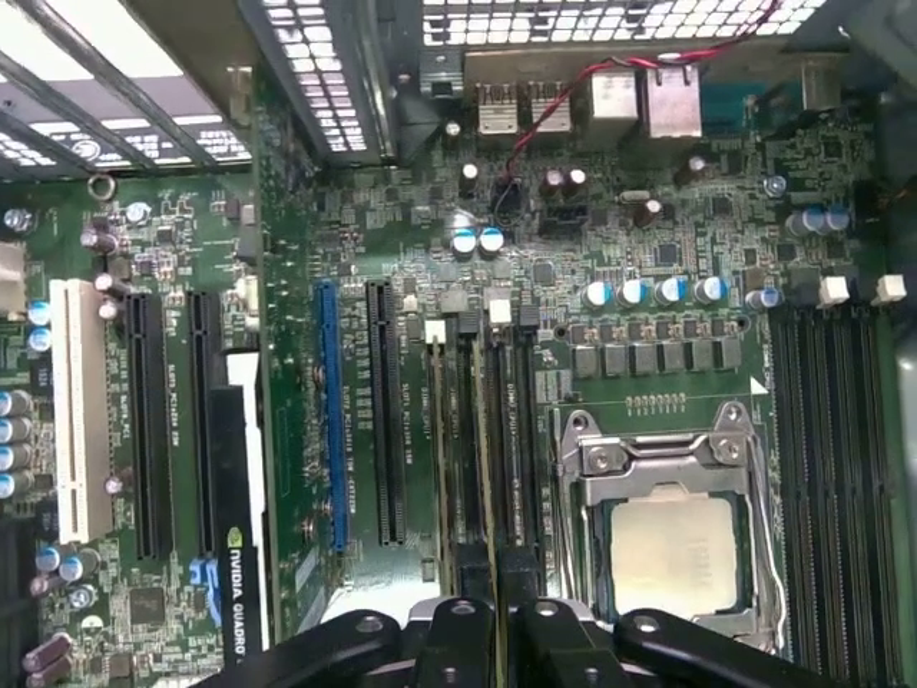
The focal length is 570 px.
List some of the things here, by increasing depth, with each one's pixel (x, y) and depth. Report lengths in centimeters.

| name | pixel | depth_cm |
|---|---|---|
| red cable | [688, 58] | 17.3 |
| white expansion slot | [78, 331] | 18.2 |
| cylindrical capacitor | [39, 658] | 18.4 |
| black expansion slot | [208, 370] | 18.8 |
| cylindrical capacitor | [82, 565] | 18.9 |
| black RAM slot | [143, 331] | 19.0 |
| cylindrical capacitor | [101, 242] | 19.0 |
| blue expansion slot | [325, 291] | 19.1 |
| cylindrical capacitor | [490, 240] | 19.4 |
| black expansion slot | [381, 310] | 19.5 |
| cylindrical capacitor | [598, 294] | 19.5 |
| cylindrical capacitor | [645, 212] | 19.6 |
| cylindrical capacitor | [631, 293] | 19.6 |
| cylindrical capacitor | [707, 290] | 19.6 |
| cylindrical capacitor | [672, 290] | 19.7 |
| cylindrical capacitor | [762, 298] | 19.8 |
| cylindrical capacitor | [803, 222] | 20.0 |
| black expansion slot | [841, 589] | 20.0 |

